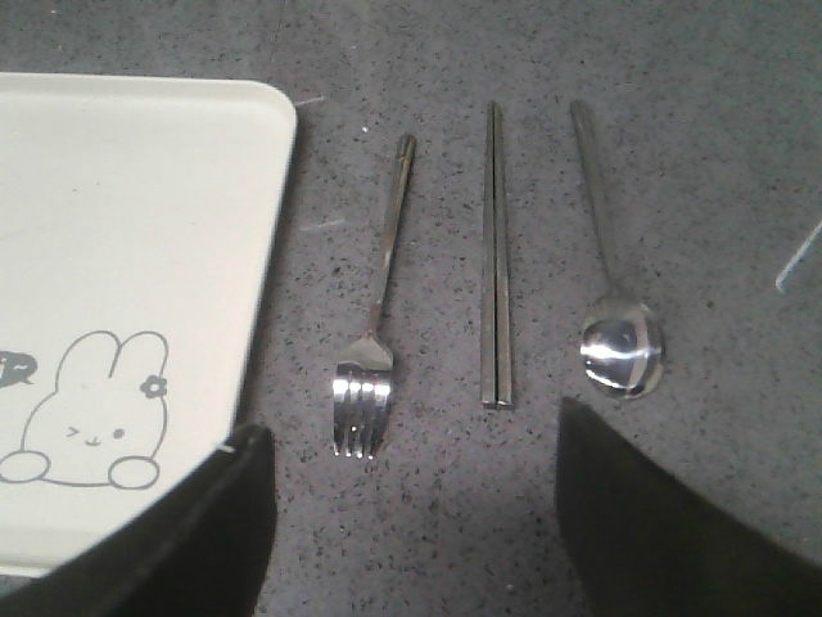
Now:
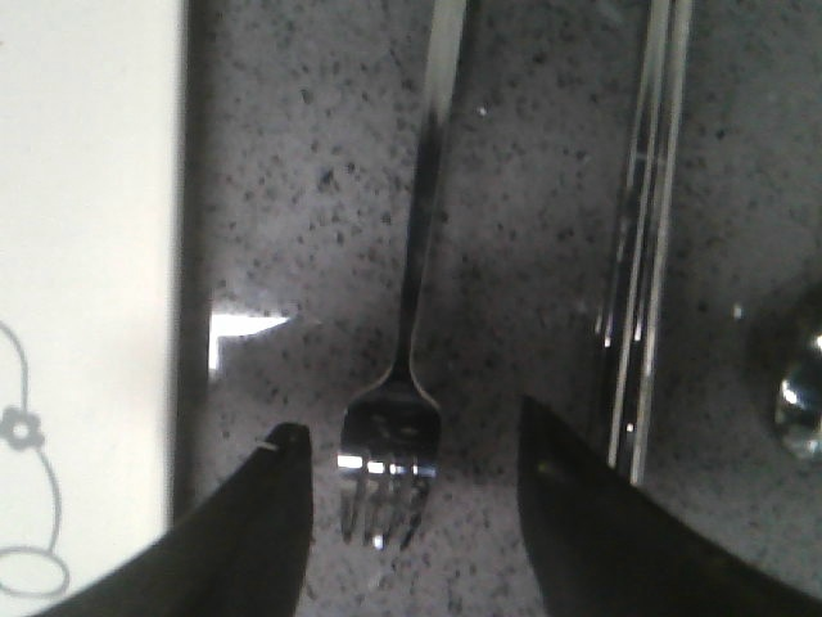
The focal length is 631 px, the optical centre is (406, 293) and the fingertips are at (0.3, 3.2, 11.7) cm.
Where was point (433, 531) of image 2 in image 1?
[391, 446]
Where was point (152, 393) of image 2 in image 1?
[232, 368]
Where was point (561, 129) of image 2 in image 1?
[451, 249]
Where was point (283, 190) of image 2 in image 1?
[314, 276]
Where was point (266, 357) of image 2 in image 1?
[298, 350]
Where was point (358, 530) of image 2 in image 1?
[344, 443]
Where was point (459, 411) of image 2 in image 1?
[405, 377]
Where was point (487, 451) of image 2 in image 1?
[423, 398]
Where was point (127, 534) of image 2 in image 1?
[202, 442]
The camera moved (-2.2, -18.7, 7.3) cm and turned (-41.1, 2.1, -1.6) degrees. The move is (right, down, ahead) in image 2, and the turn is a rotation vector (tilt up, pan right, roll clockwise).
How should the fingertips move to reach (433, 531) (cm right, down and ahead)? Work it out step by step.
In image 1: (391, 446)
Lens distortion: small
With the camera's turn undone = (391, 446) rotated by (41.1, -2.1, 1.6) degrees = (367, -36)
Shift in y = -36 - 531 = -567 px
Pixels from centre = -36 - 293 = -329 px
Depth = (focal length * move down - pixels from centre * move ahead) / shift = (631 * (-18.7) - (-329) * 7.3) / (-567) = (-11799.7 - (-2401.7)) / (-567) = -9398 / (-567) = 16.6 cm
Right of the camera = (x - centre x) * depth / focal length = (433 - 406) * 16.6 / 631 = 0.7 cm
Down from the camera = (y - centre y) * depth / focal length = (531 - 293) * 16.6 / 631 = 6.3 cm
Offset = (right, down, depth) - fingertips = (0.7, 6.3, 16.6) - (0.3, 3.2, 11.7) = (0.4, 3.1, 4.9) cm
Between the fingers? no
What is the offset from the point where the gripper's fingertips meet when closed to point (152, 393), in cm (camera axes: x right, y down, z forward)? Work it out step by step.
In image 1: (232, 368)
Lens distortion: small
With the camera's turn undone = (232, 368) rotated by (41.1, -2.1, 1.6) degrees = (172, -147)
Shift in y = -147 - 393 = -540 px
Pixels from centre = -147 - 293 = -440 px
Depth = (focal length * move down - pixels from centre * move ahead) / shift = (631 * (-18.7) - (-440) * 7.3) / (-540) = (-11799.7 - (-3212)) / (-540) = -8587.7 / (-540) = 15.9 cm
Right of the camera = (x - centre x) * depth / focal length = (152 - 406) * 15.9 / 631 = -6.4 cm
Down from the camera = (y - centre y) * depth / focal length = (393 - 293) * 15.9 / 631 = 2.5 cm
Offset = (right, down, depth) - fingertips = (-6.4, 2.5, 15.9) - (0.3, 3.2, 11.7) = (-6.7, -0.7, 4.2) cm
Between the fingers? no
